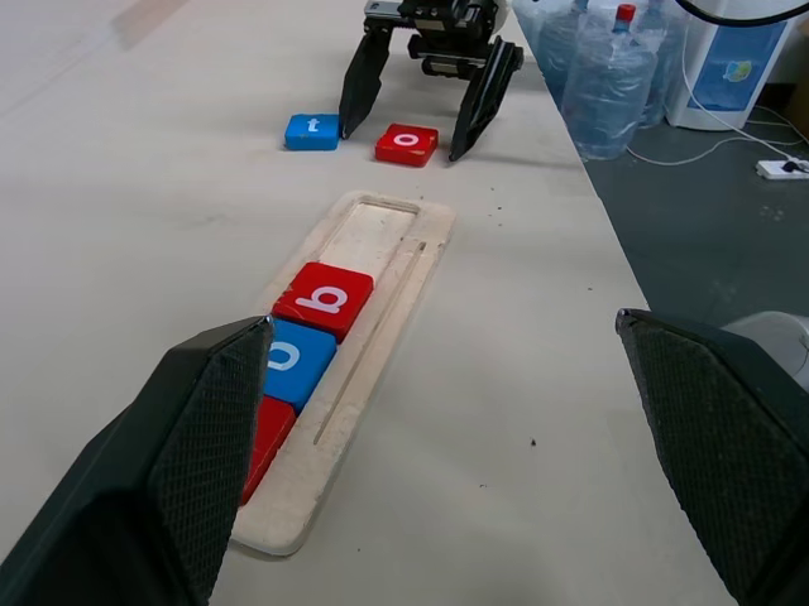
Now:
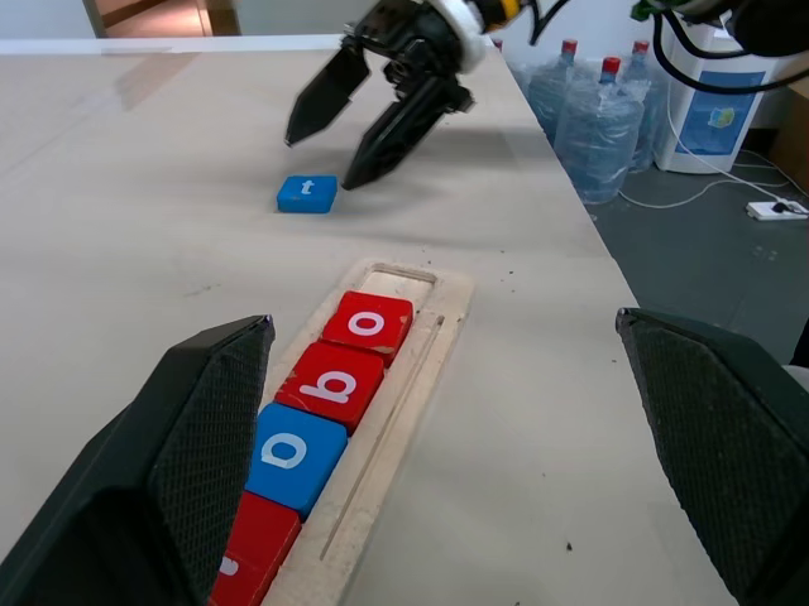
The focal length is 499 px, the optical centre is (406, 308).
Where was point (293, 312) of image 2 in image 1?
[289, 240]
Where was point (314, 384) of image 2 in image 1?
[308, 297]
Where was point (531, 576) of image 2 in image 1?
[496, 460]
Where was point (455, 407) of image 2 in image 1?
[439, 323]
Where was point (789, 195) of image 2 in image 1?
[801, 153]
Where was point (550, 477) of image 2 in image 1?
[520, 383]
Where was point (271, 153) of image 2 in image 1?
[276, 92]
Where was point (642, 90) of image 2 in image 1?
[657, 40]
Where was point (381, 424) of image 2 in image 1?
[369, 335]
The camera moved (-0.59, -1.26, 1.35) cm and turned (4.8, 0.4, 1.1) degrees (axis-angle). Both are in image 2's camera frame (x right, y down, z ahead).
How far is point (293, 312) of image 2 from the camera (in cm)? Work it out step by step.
Match in image 1: (289, 240)
Lens distortion: small
Without the rotation = (289, 240) rotated by (-4.8, -0.4, -1.1) degrees = (285, 284)
Disparity in y = 284 - 312 = -28 px
Pixels from centre = 284 - 308 = -24 px
Depth = (focal length * move down - pixels from centre * move ahead) / disparity = (499 * (-1.26) - (-24) * 1.35) / (-28) = (-628.74 - (-32.4)) / (-28) = -596.34 / (-28) = 21.3 cm
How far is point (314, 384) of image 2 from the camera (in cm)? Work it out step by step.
Match in image 1: (308, 297)
Lens distortion: small
Without the rotation = (308, 297) rotated by (-4.8, -0.4, -1.1) degrees = (304, 341)
Disparity in y = 341 - 384 = -43 px
Pixels from centre = 341 - 308 = 33 px
Depth = (focal length * move down - pixels from centre * move ahead) / disparity = (499 * (-1.26) - 33 * 1.35) / (-43) = (-628.74 - 44.55) / (-43) = -673.29 / (-43) = 15.7 cm
